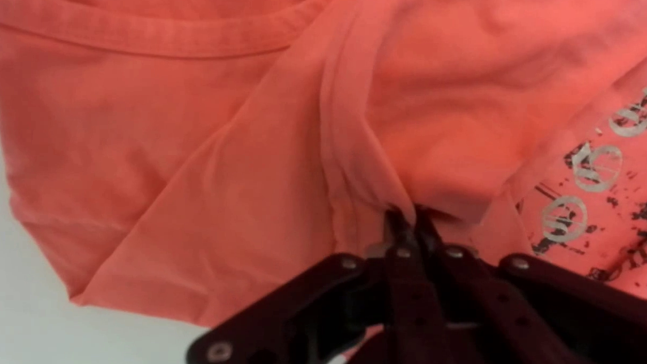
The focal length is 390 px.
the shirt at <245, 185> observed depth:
16 centimeters
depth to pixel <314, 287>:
11 centimeters
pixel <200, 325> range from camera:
19 centimeters
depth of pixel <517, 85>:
15 centimeters
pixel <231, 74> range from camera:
15 centimeters
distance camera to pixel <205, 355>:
8 centimeters
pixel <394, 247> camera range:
13 centimeters
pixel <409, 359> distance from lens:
7 centimeters
